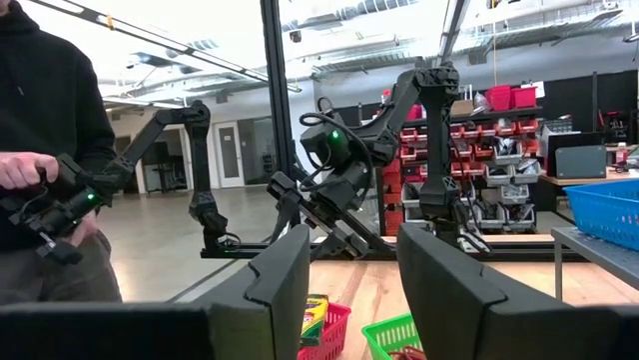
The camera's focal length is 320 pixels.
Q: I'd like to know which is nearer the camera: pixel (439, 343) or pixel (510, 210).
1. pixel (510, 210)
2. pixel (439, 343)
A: 2
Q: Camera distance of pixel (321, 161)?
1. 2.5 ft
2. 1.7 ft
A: 2
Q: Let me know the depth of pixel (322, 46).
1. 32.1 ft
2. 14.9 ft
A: 2
